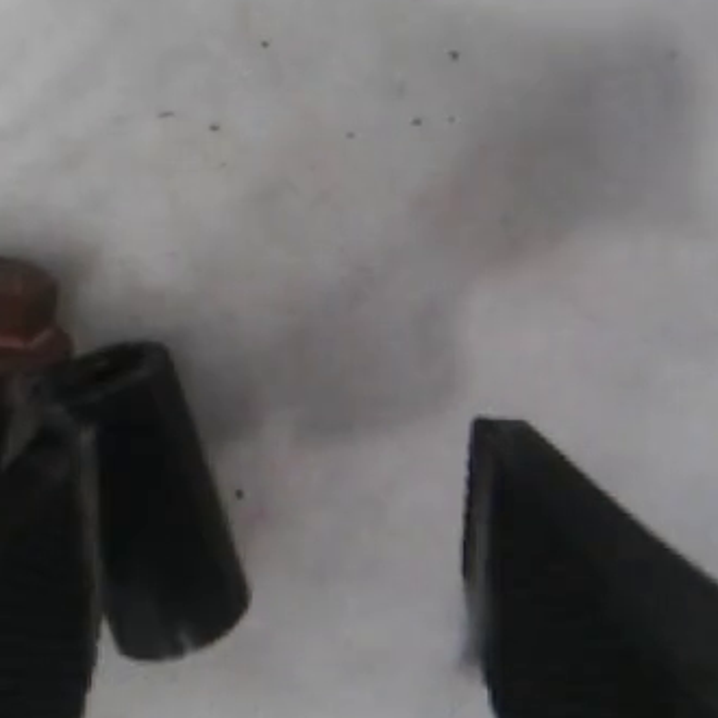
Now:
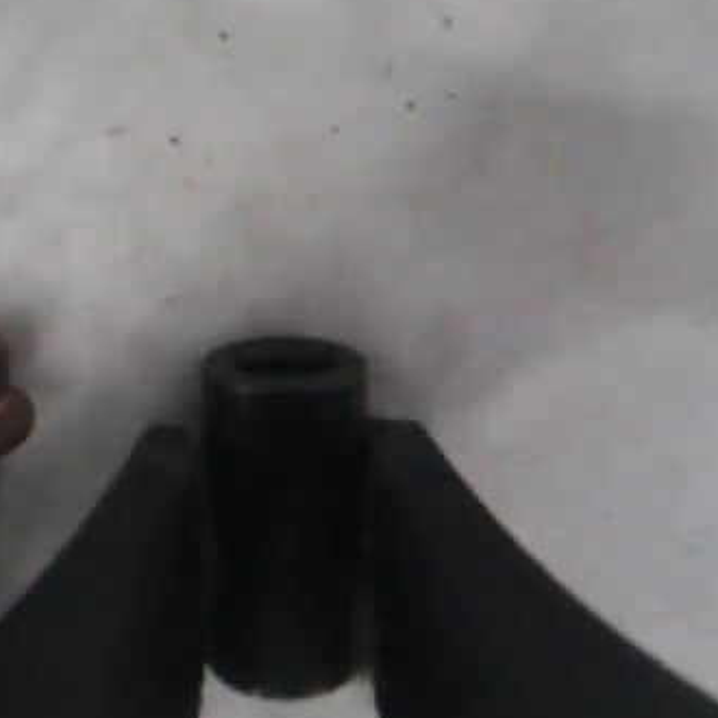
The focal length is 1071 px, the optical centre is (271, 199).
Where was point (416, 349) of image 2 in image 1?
[403, 336]
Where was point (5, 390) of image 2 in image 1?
[51, 323]
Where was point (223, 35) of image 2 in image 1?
[264, 43]
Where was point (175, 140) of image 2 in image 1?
[215, 128]
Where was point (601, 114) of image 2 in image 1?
[582, 148]
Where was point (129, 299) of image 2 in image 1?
[159, 262]
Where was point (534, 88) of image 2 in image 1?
[526, 119]
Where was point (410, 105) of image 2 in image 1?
[418, 121]
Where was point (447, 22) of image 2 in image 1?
[457, 54]
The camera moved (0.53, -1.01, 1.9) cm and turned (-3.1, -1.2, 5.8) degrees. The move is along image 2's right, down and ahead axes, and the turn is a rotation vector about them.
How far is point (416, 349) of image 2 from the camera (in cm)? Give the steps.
In image 1: (403, 336)
Lens distortion: small
With the camera's turn undone = (403, 336) rotated by (3.1, 1.2, -5.8) degrees = (435, 263)
Parallax in y = 263 - 349 = -86 px
Pixels from centre = 263 - 199 = 64 px
Depth = (focal length * move down - pixels from centre * move ahead) / parallax = (1071 * (-1.01) - 64 * 1.9) / (-86) = (-1081.71 - 121.6) / (-86) = -1203.31 / (-86) = 14.0 cm
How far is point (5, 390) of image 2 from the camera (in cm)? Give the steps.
In image 1: (51, 323)
Lens distortion: small
With the camera's turn undone = (51, 323) rotated by (3.1, 1.2, -5.8) degrees = (86, 285)
Parallax in y = 285 - 390 = -105 px
Pixels from centre = 285 - 199 = 86 px
Depth = (focal length * move down - pixels from centre * move ahead) / parallax = (1071 * (-1.01) - 86 * 1.9) / (-105) = (-1081.71 - 163.4) / (-105) = -1245.11 / (-105) = 11.9 cm
